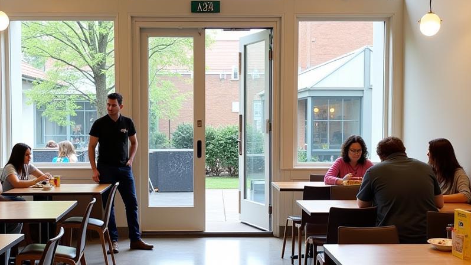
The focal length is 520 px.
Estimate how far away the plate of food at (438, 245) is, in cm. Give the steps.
Edges: (427, 242), (452, 243)
Real size ≈ 13.3 cm
Apparent size = √((452 − 427)² + (243 − 242)²) = 25 px
Depth = focal length × real size ÷ apparent size = 520 × 13.3 ÷ 25 = 276.6 cm
